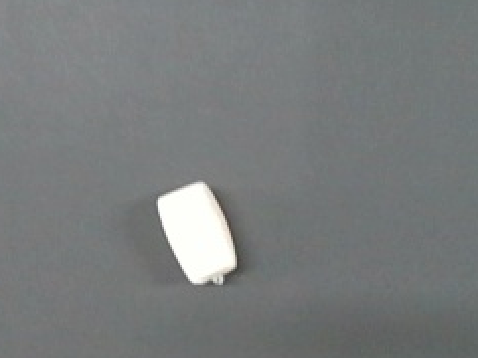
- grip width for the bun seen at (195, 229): 3.8cm.
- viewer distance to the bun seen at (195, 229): 50.8cm.
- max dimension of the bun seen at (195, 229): 6.6cm.
